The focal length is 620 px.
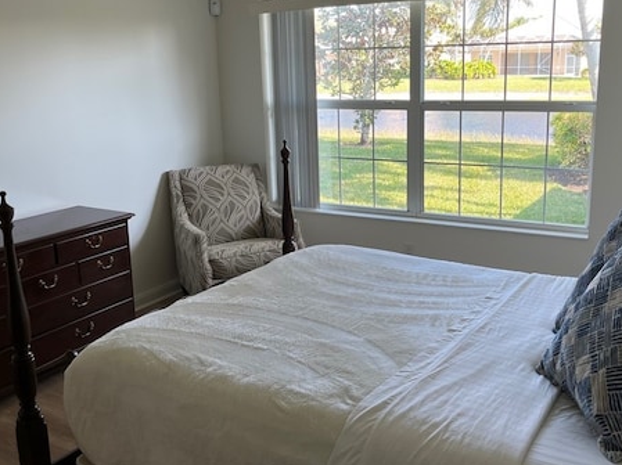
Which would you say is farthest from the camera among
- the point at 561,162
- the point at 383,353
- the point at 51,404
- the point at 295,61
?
the point at 295,61

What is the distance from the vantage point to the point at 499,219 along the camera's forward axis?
4104 millimetres

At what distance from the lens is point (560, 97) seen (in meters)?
3.72

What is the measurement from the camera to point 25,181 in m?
3.58

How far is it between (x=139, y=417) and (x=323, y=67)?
3.18m

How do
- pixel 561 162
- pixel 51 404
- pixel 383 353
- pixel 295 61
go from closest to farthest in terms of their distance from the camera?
pixel 383 353
pixel 51 404
pixel 561 162
pixel 295 61

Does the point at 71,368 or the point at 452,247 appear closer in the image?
the point at 71,368

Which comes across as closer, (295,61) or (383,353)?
(383,353)

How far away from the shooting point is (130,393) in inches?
76.8

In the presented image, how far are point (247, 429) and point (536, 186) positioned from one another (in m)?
2.87

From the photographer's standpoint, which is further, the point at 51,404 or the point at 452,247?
the point at 452,247

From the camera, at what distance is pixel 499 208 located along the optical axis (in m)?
4.09

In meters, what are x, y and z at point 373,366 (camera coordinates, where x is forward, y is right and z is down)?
(1.90, 0.19, 0.41)

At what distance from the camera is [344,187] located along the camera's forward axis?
466 centimetres

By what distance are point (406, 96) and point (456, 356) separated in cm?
265

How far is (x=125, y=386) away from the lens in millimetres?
1972

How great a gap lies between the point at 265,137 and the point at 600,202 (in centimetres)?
241

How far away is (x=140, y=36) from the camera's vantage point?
4152 millimetres

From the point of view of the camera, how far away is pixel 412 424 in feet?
5.16

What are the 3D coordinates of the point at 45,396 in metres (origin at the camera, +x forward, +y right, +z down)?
(3.22, -1.32, 0.81)

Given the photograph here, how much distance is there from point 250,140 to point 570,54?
93.3 inches

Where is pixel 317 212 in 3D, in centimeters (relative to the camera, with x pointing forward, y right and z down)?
(469, 6, -15)

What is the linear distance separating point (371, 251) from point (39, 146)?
202cm
